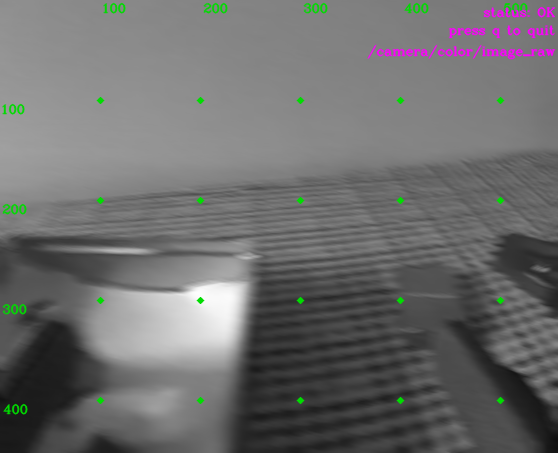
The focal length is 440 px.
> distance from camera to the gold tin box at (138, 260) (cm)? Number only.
29.2
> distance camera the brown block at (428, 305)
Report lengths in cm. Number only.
26.2
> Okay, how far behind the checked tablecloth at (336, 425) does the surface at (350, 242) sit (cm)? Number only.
15.3
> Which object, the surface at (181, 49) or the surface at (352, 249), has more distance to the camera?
surface at (181, 49)
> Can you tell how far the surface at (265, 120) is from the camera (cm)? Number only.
47.6
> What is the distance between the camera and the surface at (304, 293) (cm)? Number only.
30.0
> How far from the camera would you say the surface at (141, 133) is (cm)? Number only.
45.8
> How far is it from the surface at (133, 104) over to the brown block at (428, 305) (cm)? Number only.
36.0
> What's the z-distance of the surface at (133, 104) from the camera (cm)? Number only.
44.1
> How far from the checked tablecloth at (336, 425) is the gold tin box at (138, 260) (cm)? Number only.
17.4
